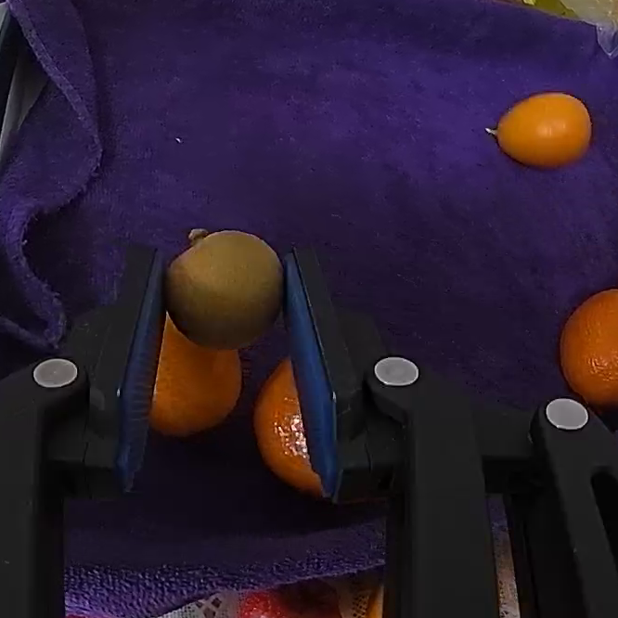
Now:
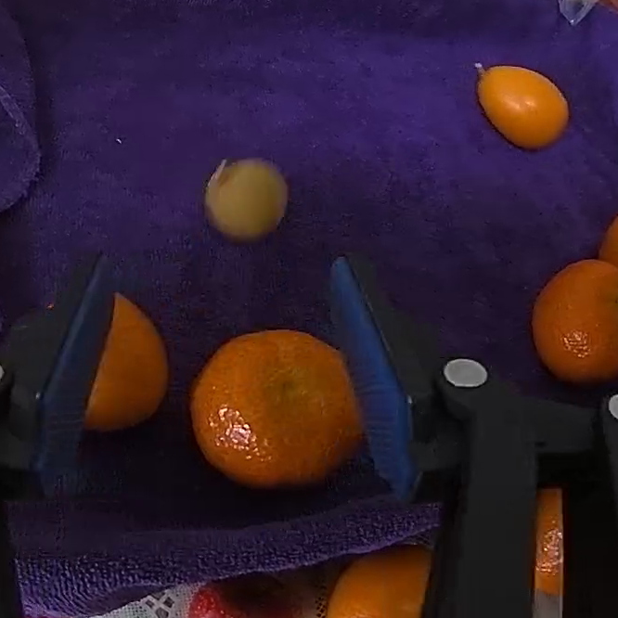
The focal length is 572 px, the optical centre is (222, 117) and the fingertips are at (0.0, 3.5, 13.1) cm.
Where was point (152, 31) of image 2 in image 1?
[213, 29]
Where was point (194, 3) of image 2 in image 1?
[256, 5]
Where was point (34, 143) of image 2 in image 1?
[96, 137]
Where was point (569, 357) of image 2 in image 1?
[594, 381]
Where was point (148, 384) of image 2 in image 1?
[224, 392]
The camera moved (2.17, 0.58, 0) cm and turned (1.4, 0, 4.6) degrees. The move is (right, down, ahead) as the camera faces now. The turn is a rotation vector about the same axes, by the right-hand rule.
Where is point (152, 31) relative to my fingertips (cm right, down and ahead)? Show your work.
Same point in image 1: (213, 29)
Lens distortion: small
Without the rotation = (213, 29) rotated by (-1.4, 0, -4.6) degrees = (207, 44)
Parallax in x = 207 - 152 = 55 px
Pixels from centre = 207 - 222 = -15 px
Depth = (focal length * move right - pixels from centre * move ahead) / parallax = (572 * 2.17 - (-15) * 0) / 55 = (1241.24 - 0) / 55 = 1241.24 / 55 = 22.6 cm
Right of the camera = (x - centre x) * depth / focal length = (152 - 222) * 22.6 / 572 = -2.8 cm
Down from the camera = (y - centre y) * depth / focal length = (31 - 117) * 22.6 / 572 = -3.4 cm
Offset = (right, down, depth) - fingertips = (-2.8, -3.4, 22.6) - (0.0, 3.5, 13.1) = (-2.8, -6.9, 9.5) cm
Would closing now pinch that exact spot? no
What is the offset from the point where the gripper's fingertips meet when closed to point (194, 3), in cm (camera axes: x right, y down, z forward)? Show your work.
Same point in image 1: (256, 5)
Lens distortion: small
Without the rotation = (256, 5) rotated by (-1.4, 0, -4.6) degrees = (247, 17)
Parallax in x = 247 - 194 = 53 px
Pixels from centre = 247 - 222 = 25 px
Depth = (focal length * move right - pixels from centre * move ahead) / parallax = (572 * 2.17 - 25 * 0) / 53 = (1241.24 - 0) / 53 = 1241.24 / 53 = 23.4 cm
Right of the camera = (x - centre x) * depth / focal length = (194 - 222) * 23.4 / 572 = -1.1 cm
Down from the camera = (y - centre y) * depth / focal length = (3 - 117) * 23.4 / 572 = -4.7 cm
Offset = (right, down, depth) - fingertips = (-1.1, -4.7, 23.4) - (0.0, 3.5, 13.1) = (-1.1, -8.2, 10.3) cm
Would closing now pinch that exact spot? no
